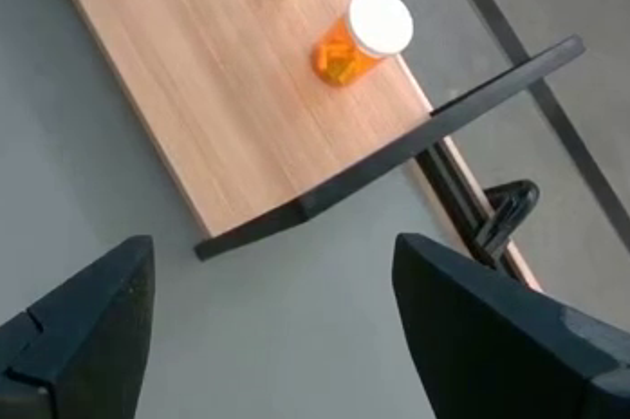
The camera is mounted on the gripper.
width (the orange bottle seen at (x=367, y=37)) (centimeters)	3.7
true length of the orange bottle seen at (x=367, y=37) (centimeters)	7.3
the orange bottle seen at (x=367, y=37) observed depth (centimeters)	36.1
